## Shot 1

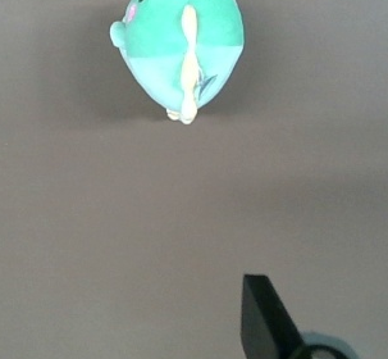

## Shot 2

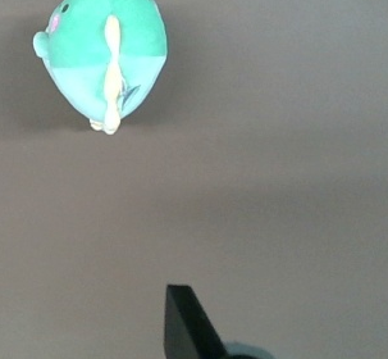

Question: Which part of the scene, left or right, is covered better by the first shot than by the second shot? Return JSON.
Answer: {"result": "left"}

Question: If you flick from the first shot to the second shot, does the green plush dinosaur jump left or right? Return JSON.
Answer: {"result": "left"}

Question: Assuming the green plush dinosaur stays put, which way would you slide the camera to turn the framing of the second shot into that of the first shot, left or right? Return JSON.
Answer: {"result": "left"}

